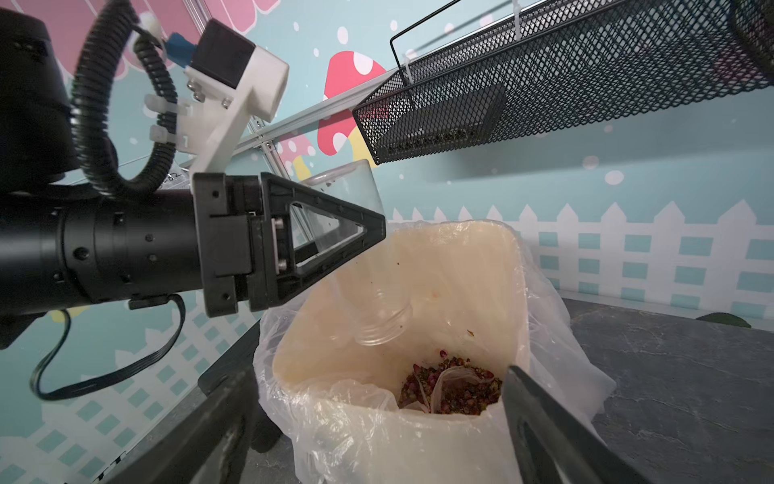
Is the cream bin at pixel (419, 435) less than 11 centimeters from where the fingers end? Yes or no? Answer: Yes.
